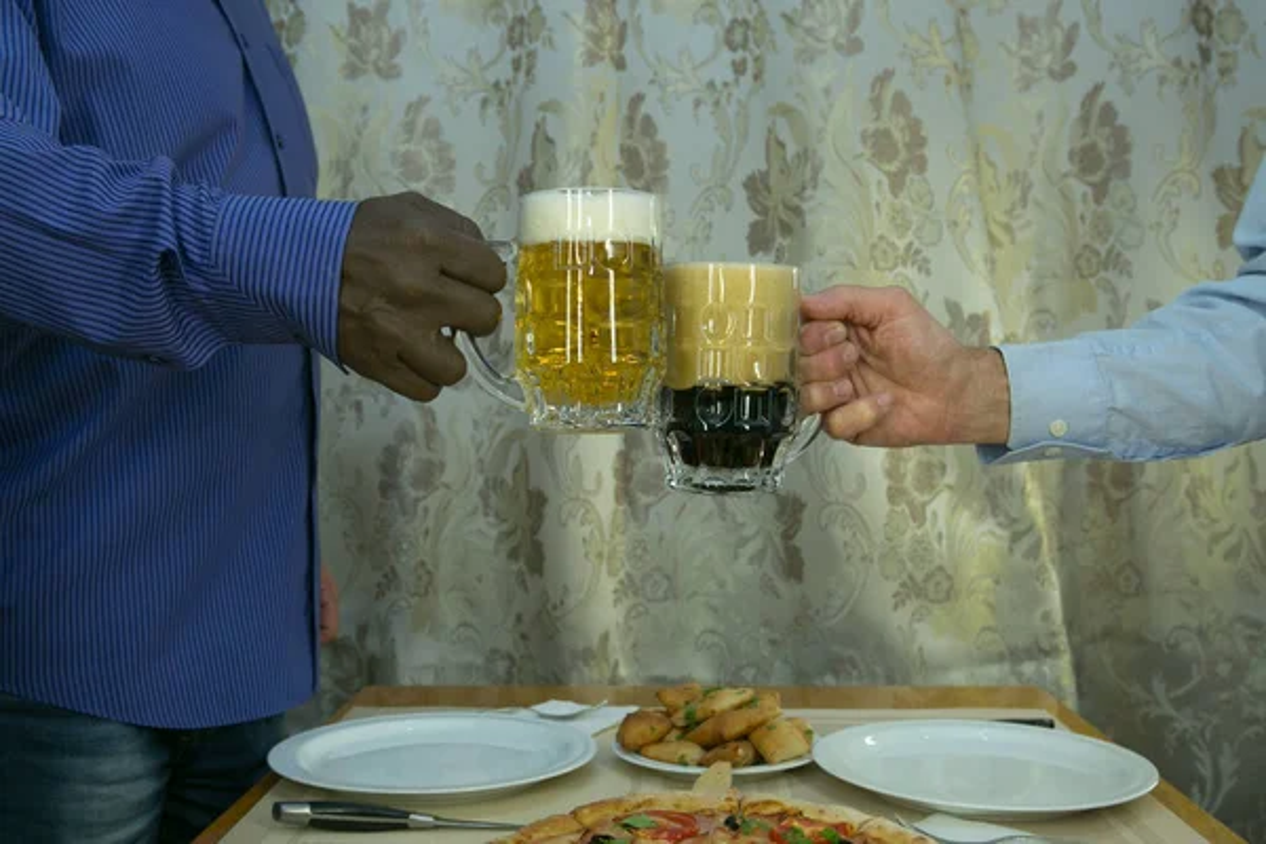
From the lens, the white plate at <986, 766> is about 1.594 meters away.
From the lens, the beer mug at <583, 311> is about 1.413 meters away.
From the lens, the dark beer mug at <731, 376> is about 1.476 meters away.
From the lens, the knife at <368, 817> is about 1.464 meters away.
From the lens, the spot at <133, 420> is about 1.682 meters away.
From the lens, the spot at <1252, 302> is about 1.877 meters away.
